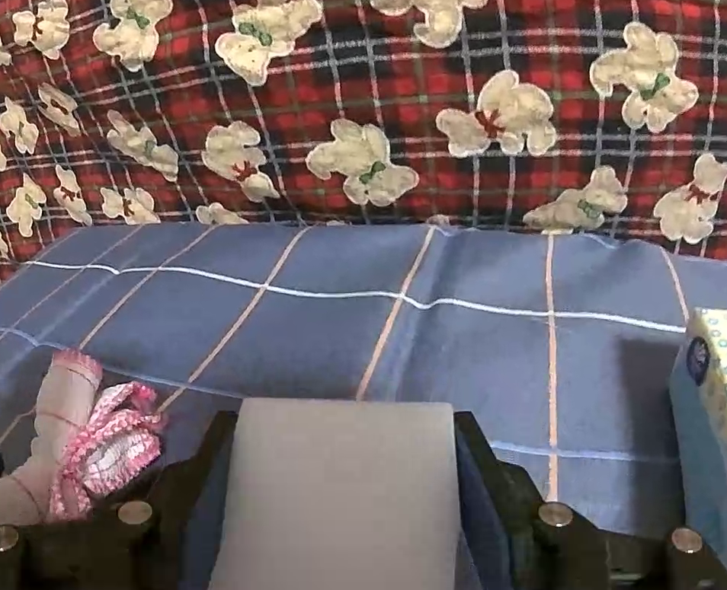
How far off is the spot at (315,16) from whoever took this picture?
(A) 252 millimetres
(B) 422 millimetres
A

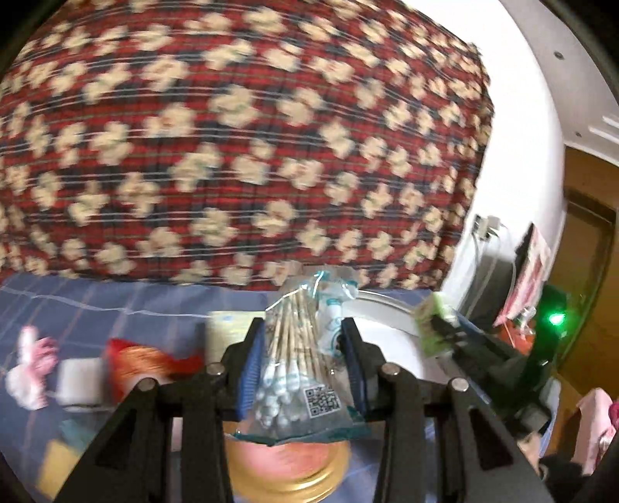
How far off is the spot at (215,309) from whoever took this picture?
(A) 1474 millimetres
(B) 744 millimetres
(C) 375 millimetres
C

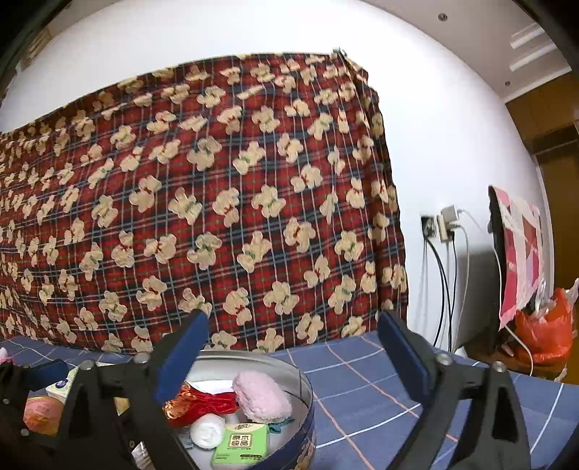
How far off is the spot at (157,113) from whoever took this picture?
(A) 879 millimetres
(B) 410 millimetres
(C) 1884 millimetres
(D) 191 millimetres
B

